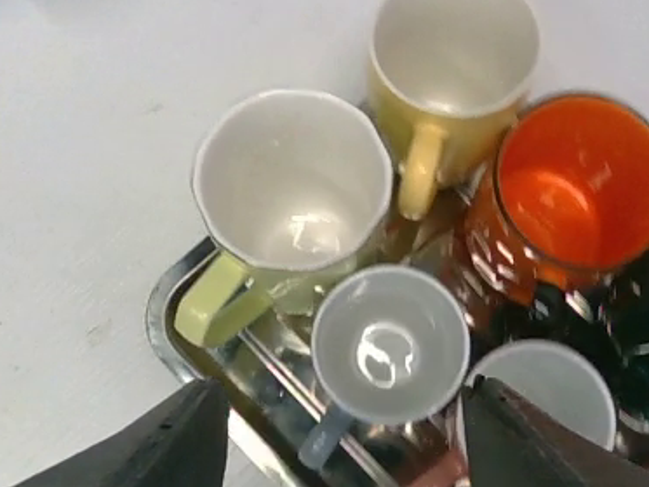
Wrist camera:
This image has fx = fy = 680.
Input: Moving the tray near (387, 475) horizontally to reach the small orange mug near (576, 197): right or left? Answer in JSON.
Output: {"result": "right"}
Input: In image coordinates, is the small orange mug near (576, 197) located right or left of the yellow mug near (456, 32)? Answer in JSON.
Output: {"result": "right"}
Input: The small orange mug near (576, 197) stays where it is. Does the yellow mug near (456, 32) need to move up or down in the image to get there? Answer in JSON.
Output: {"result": "down"}
